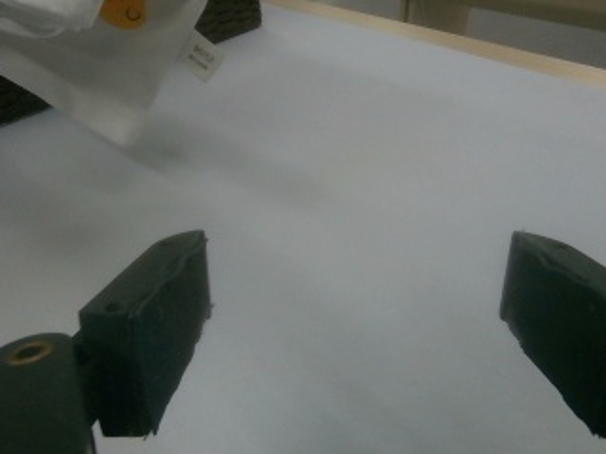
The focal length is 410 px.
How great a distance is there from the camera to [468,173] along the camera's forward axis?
10.69 inches

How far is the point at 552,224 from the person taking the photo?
23.3cm

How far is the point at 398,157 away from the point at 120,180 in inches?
7.66

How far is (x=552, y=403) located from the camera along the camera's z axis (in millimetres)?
161

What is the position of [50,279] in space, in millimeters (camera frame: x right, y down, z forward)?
(-137, 28, 227)

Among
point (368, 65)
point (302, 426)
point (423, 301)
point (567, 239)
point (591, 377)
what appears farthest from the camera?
point (368, 65)

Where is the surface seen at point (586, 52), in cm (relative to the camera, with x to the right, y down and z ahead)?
(111.3, -68.9, 156.0)

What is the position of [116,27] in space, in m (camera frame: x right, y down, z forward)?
(-0.103, -0.110, 0.230)

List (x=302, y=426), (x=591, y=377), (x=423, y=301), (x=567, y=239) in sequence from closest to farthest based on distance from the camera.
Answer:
1. (x=591, y=377)
2. (x=302, y=426)
3. (x=423, y=301)
4. (x=567, y=239)

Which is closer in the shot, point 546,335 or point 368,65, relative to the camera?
point 546,335

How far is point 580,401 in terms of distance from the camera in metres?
0.071

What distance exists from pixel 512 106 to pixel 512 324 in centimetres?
29.9

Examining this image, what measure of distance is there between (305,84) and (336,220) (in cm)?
18.7

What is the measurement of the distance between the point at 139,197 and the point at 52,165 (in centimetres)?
8.8

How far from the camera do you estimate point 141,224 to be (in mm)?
256

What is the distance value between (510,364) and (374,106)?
23.5 centimetres

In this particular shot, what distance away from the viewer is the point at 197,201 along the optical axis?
0.877ft

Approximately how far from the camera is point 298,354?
7.30 inches

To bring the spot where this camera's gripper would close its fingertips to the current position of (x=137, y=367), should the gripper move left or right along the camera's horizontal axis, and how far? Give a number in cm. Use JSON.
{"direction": "left", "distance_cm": 4.0}

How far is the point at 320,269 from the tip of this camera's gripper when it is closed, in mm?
110

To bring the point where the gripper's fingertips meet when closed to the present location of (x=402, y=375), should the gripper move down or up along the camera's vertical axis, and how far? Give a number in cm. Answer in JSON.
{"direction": "down", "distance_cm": 5.7}

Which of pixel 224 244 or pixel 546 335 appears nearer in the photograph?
pixel 546 335

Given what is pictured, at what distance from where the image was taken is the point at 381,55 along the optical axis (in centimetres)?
41.9

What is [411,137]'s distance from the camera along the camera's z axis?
0.307 meters

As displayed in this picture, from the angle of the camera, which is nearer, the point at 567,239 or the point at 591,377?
the point at 591,377

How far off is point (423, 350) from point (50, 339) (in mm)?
153

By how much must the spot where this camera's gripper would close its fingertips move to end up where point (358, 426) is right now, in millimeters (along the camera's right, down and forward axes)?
(9, 72, 49)
